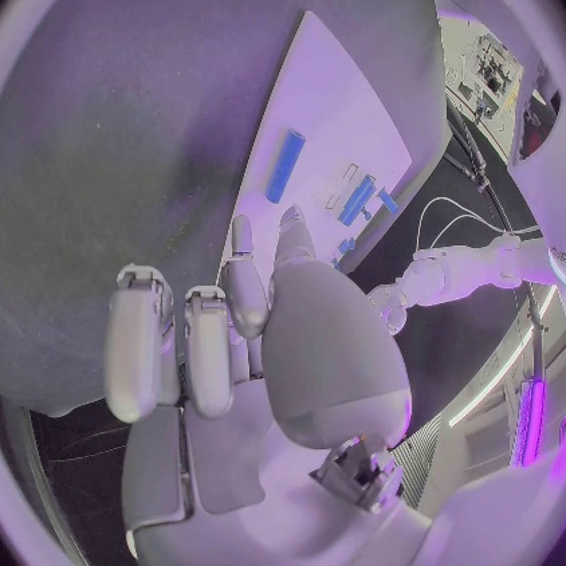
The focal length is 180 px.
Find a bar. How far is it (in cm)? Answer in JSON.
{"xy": [285, 165], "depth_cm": 12.7}
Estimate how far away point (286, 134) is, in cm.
12.3
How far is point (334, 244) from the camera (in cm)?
36.1
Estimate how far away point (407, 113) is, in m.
0.182
